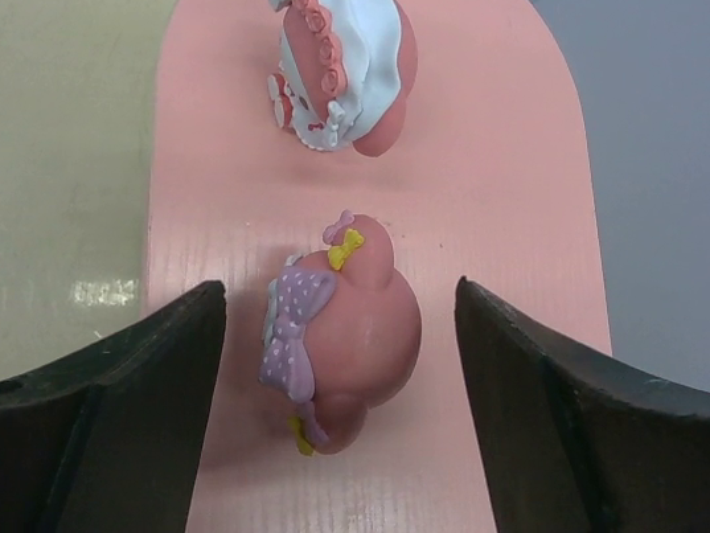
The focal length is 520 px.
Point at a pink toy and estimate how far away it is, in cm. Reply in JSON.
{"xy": [341, 83], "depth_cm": 13.1}
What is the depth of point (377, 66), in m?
0.132
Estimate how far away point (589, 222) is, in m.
0.219
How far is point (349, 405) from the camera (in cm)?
11.9
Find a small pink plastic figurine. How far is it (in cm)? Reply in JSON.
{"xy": [341, 324], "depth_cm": 11.7}
